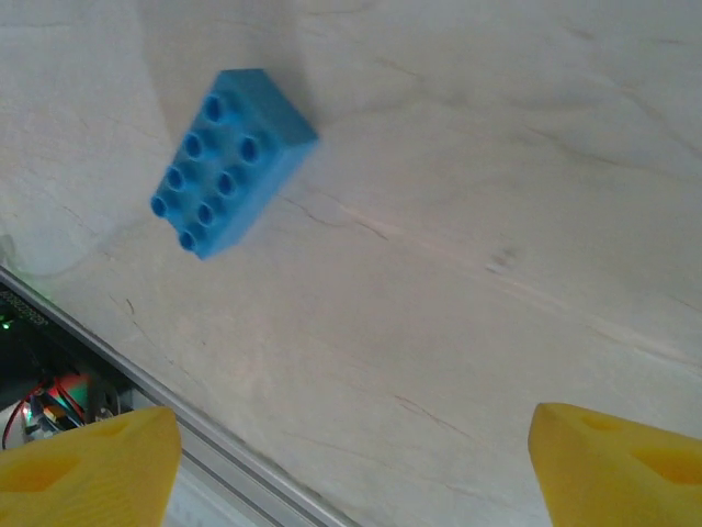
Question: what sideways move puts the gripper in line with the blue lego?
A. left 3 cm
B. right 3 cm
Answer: A.

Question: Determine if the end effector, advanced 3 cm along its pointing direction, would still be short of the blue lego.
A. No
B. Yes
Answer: B.

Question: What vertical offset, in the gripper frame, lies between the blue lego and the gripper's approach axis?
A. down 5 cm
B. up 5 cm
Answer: B.

